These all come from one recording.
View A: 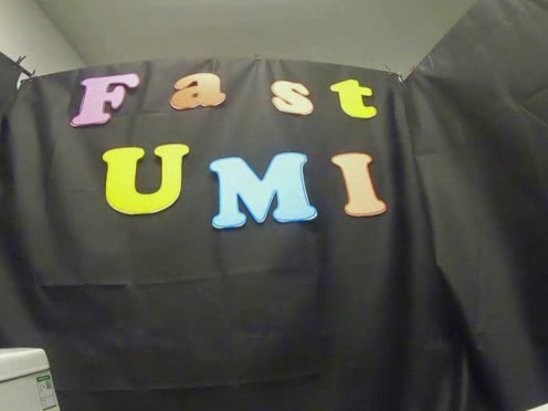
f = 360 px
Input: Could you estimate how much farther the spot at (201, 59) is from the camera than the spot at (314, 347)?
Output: Along the optical axis, the spot at (201, 59) lies beyond the spot at (314, 347) by 0.69 m.
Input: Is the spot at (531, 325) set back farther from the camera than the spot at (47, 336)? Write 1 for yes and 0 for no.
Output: 0
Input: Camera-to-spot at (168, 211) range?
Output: The spot at (168, 211) appears at a camera distance of 1.28 m.
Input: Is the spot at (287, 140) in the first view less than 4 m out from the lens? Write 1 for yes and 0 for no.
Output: 1
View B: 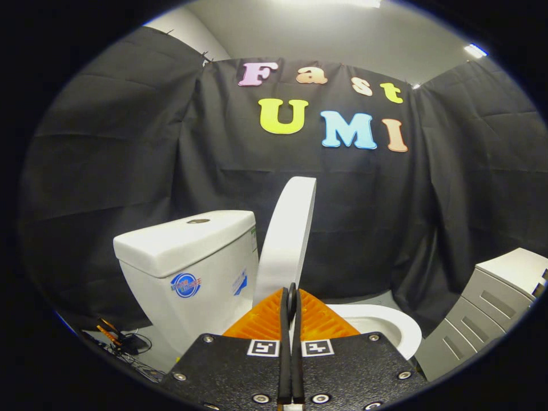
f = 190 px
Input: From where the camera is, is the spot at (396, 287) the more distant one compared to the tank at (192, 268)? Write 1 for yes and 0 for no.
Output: 1
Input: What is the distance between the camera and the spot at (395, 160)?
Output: From the viewpoint of this photo, the spot at (395, 160) is 1.09 m away.
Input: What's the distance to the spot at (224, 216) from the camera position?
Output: The distance between the lens and the spot at (224, 216) is 0.41 m.
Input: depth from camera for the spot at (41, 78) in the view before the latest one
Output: The distance from the camera to the spot at (41, 78) in the view before the latest one comes out to 1.46 m.
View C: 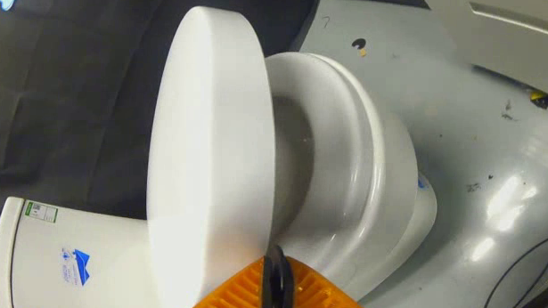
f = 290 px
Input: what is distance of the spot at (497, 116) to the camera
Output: The distance between the lens and the spot at (497, 116) is 0.43 m.
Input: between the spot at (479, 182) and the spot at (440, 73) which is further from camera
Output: Out of the spot at (479, 182) and the spot at (440, 73), the one further from the camera is the spot at (440, 73).
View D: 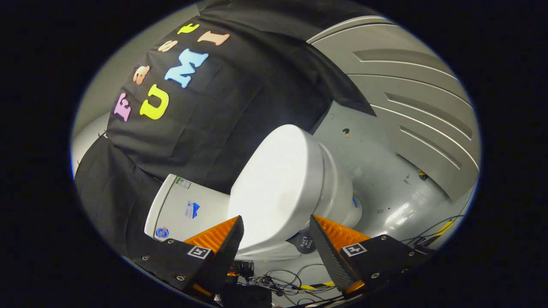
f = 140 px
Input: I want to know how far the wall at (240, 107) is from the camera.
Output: In camera coordinates, the wall at (240, 107) has a depth of 0.95 m.
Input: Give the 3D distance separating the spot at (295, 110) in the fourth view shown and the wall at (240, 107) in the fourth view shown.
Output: Taking depth into account, the spot at (295, 110) in the fourth view shown and the wall at (240, 107) in the fourth view shown are 0.43 m apart.
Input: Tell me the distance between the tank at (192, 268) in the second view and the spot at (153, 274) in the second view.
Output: Between the tank at (192, 268) in the second view and the spot at (153, 274) in the second view, the distance is 0.06 m.
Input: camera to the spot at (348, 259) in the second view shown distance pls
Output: Relative to the camera, the spot at (348, 259) in the second view shown sits at a depth of 1.09 m.
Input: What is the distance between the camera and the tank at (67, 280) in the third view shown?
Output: The tank at (67, 280) in the third view shown lies at roughly 0.33 m from the camera.
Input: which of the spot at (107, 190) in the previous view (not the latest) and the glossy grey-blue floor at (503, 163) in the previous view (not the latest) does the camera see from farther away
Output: In terms of distance to the camera, between the spot at (107, 190) in the previous view (not the latest) and the glossy grey-blue floor at (503, 163) in the previous view (not the latest) the larger belongs to the spot at (107, 190) in the previous view (not the latest).
